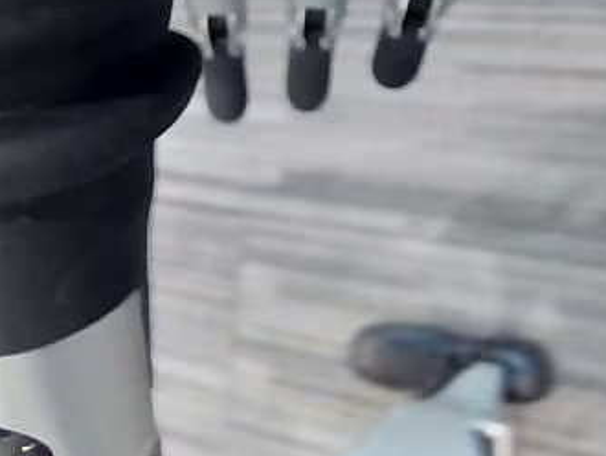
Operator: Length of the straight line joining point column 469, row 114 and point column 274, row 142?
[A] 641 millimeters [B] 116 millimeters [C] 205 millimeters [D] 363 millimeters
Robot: [C] 205 millimeters
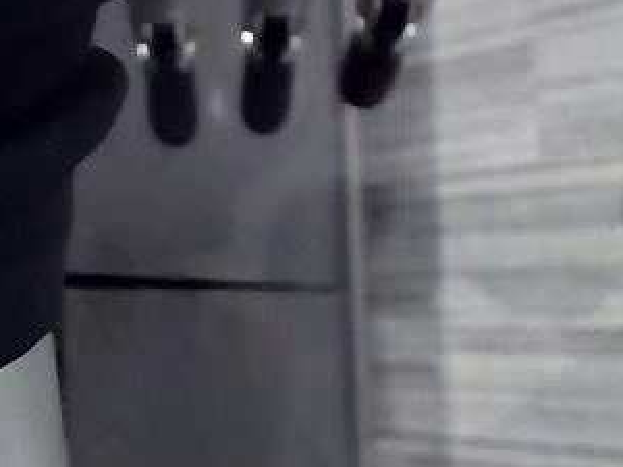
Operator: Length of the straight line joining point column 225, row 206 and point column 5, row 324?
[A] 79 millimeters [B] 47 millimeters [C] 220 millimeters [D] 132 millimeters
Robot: [C] 220 millimeters
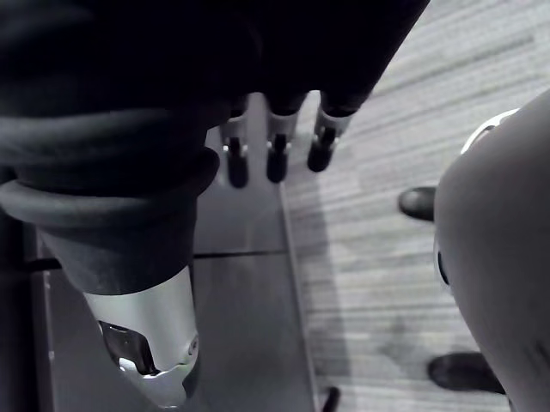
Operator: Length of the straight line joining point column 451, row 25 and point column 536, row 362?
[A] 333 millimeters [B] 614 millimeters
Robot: [B] 614 millimeters
